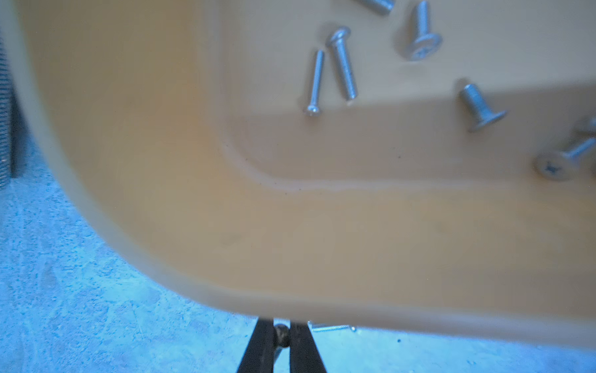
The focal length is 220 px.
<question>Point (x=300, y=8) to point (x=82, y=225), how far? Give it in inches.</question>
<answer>6.2 inches</answer>
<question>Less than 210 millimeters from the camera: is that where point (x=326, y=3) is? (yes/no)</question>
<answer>yes</answer>
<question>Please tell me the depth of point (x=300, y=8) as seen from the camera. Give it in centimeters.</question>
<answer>8.9 centimeters</answer>
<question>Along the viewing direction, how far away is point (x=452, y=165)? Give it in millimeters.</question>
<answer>91 millimeters</answer>
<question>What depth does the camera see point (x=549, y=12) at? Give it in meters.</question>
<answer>0.080 meters</answer>
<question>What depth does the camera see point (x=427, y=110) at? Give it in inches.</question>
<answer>3.5 inches</answer>
